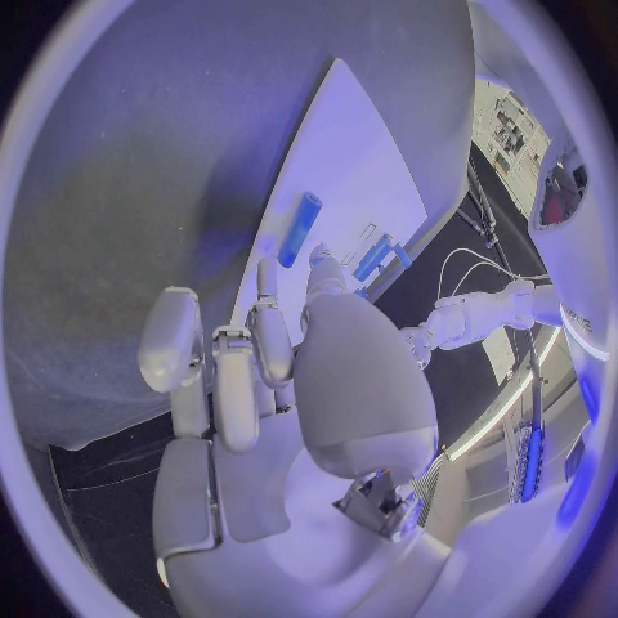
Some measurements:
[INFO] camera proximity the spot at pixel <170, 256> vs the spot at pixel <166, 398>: the spot at pixel <170, 256>
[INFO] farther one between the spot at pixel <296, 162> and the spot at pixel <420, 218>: the spot at pixel <420, 218>
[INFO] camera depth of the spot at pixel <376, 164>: 12.1 centimetres
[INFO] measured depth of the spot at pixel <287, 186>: 9.8 centimetres
